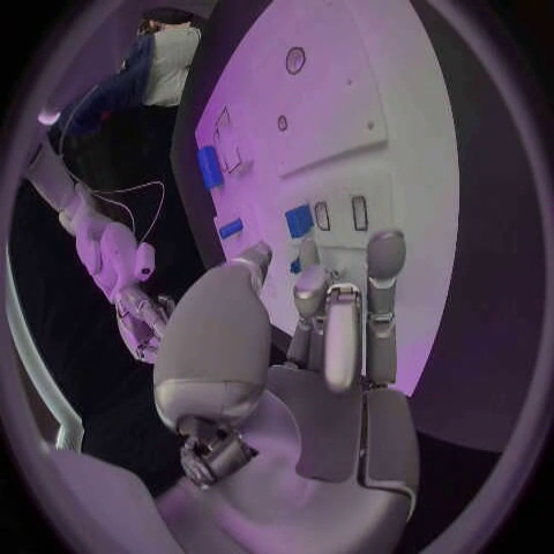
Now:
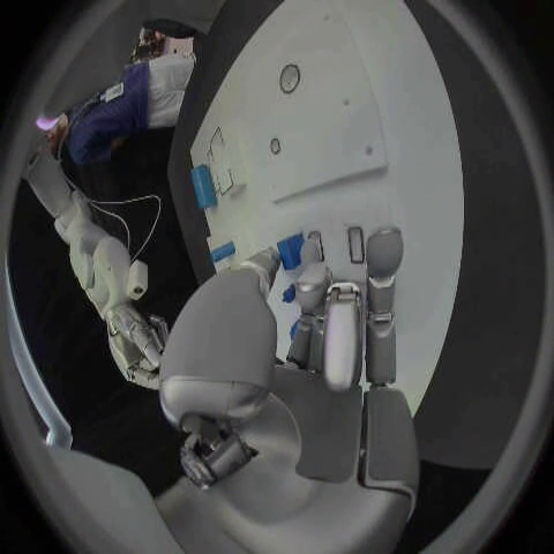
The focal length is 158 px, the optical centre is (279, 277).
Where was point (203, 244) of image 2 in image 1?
[210, 223]
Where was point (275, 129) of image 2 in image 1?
[282, 107]
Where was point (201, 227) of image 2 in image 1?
[207, 208]
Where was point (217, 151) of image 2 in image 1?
[224, 131]
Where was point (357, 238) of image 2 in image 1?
[360, 207]
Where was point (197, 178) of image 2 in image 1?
[203, 159]
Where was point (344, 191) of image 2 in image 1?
[348, 163]
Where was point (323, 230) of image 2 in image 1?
[329, 200]
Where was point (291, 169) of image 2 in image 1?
[298, 144]
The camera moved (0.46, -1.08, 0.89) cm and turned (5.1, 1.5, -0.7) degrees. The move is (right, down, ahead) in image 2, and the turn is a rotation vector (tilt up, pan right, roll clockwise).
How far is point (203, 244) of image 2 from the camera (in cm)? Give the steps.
In image 1: (210, 223)
Lens distortion: too large to triangulate
Depth by eye ≈ 40.2 cm
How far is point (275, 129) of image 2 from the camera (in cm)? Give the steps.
In image 1: (282, 107)
Lens distortion: too large to triangulate
Depth by eye ≈ 12.2 cm
